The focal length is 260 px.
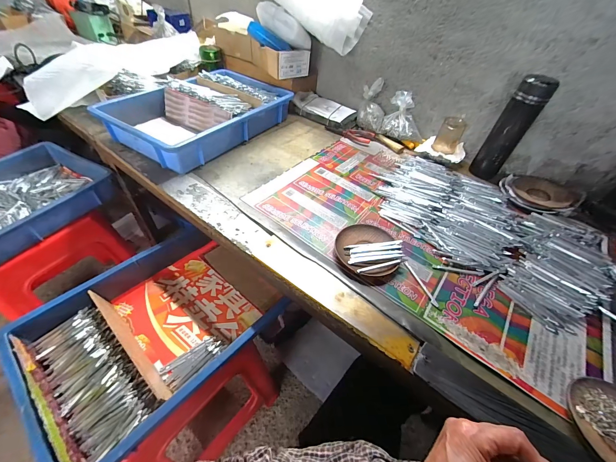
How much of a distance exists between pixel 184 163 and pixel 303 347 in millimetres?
676

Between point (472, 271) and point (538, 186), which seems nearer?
point (472, 271)

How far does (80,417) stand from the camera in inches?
15.16

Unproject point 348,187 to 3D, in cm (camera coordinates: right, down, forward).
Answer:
(9.4, -10.2, 60.4)

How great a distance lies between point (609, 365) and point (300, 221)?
0.505 meters

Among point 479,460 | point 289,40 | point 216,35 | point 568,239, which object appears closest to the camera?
point 479,460

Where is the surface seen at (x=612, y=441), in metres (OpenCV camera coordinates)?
(0.342, 0.237, 0.293)

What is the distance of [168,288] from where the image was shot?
567 mm

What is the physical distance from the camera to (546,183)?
663mm

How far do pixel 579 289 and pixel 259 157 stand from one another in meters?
0.671

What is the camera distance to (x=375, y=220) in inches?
21.17

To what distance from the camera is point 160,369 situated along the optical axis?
18.11 inches

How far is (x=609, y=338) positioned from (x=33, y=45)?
6.758 ft

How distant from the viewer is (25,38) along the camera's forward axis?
1126mm

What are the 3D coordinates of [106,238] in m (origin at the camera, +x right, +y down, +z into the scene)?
(-0.576, 0.022, 0.745)

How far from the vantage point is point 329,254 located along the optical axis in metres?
0.457

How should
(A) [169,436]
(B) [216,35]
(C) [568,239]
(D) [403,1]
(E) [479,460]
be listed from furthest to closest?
(B) [216,35], (D) [403,1], (C) [568,239], (A) [169,436], (E) [479,460]

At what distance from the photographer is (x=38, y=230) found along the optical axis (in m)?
0.600

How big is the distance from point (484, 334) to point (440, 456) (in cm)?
21.6

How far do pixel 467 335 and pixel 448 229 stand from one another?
8.34 inches

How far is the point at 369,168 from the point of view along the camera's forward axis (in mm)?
671

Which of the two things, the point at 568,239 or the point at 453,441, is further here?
the point at 568,239
